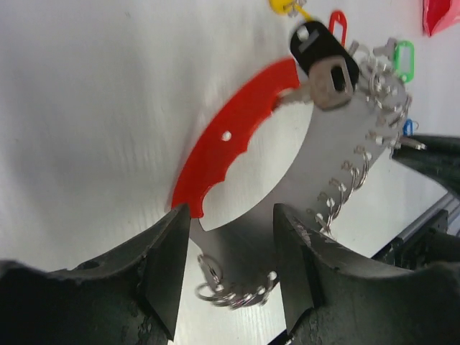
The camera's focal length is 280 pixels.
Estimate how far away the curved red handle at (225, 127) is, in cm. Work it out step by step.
Physical size ~ 2.6 cm
Endpoints: (213, 119), (248, 144)
Size in the image = sqrt((248 - 213)**2 + (144 - 119)**2) = 43 px
Depth = focal length * physical size / size in the image = 280 * 2.6 / 43 = 16.9 cm
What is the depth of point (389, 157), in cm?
35.7
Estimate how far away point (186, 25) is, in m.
0.16
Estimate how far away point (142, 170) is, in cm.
16.1
